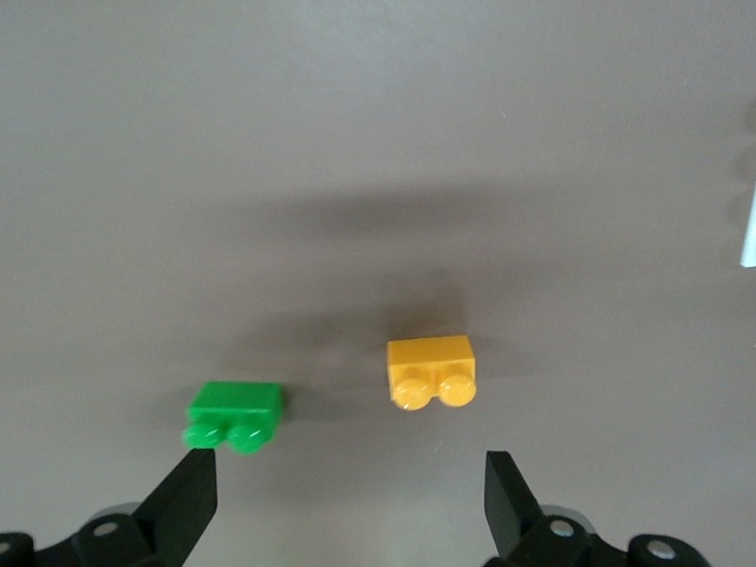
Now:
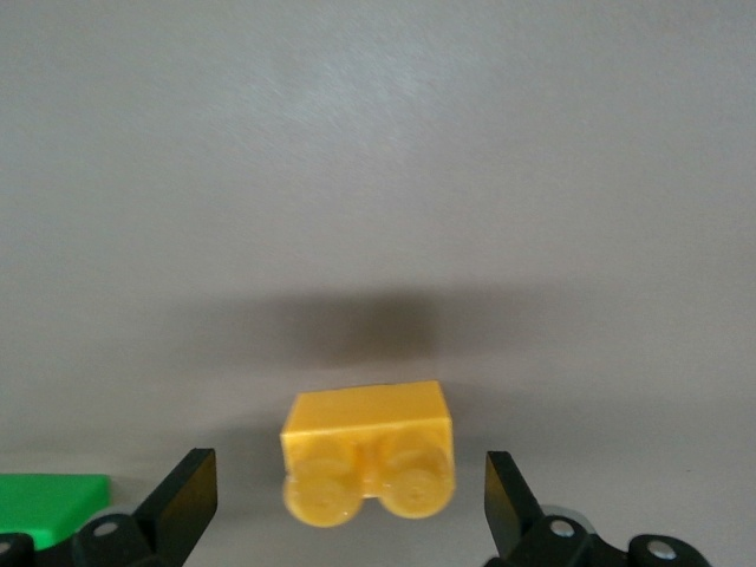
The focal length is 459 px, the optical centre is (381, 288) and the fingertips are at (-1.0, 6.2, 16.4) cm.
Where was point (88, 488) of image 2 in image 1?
[273, 390]
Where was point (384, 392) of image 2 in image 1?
[437, 342]
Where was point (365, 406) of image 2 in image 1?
[427, 351]
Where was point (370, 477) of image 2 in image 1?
[434, 386]
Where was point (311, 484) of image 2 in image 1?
[406, 390]
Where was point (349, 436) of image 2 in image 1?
[421, 367]
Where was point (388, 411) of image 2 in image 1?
[440, 353]
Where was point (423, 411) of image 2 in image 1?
[459, 354]
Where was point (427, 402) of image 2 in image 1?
[461, 348]
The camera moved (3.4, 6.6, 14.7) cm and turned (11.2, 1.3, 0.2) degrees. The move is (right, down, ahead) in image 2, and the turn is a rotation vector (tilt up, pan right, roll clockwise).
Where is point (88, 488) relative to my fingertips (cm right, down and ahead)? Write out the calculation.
Match in image 1: (273, 390)
Lens distortion: small
Without the rotation = (273, 390) rotated by (-11.2, -1.3, -0.2) degrees = (255, 491)
Shift in x = 255 - 88 = 167 px
Pixels from centre = 255 - 381 = -126 px
Depth = (focal length × move right - pixels from centre × move ahead) / shift = (459 × 3.4 - (-126) × 14.7) / 167 = (1560.6 - (-1852.2)) / 167 = 3412.8 / 167 = 20.4 cm
Right of the camera ≈ -13.2 cm
Down from the camera ≈ 9.0 cm
Offset = (right, down, depth) - fingertips = (-13.2, 9.0, 20.4) - (-1.0, 6.2, 16.4) = (-12.2, 2.8, 4.0) cm
Between the fingers? no
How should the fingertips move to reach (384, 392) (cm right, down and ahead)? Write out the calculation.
Match in image 1: (437, 342)
Lens distortion: small
Without the rotation = (437, 342) rotated by (-11.2, -1.3, -0.2) degrees = (429, 436)
Shift in x = 429 - 384 = 45 px
Pixels from centre = 429 - 381 = 48 px
Depth = (focal length × move right - pixels from centre × move ahead) / shift = (459 × 3.4 - 48 × 14.7) / 45 = (1560.6 - 705.6) / 45 = 855 / 45 = 19.0 cm
Right of the camera = (x - centre x) × depth / focal length = (384 - 381) × 19.0 / 459 = 0.1 cm
Down from the camera = (y - centre y) × depth / focal length = (392 - 288) × 19.0 / 459 = 4.3 cm
Offset = (right, down, depth) - fingertips = (0.1, 4.3, 19.0) - (-1.0, 6.2, 16.4) = (1.1, -1.9, 2.6) cm
Between the fingers? no
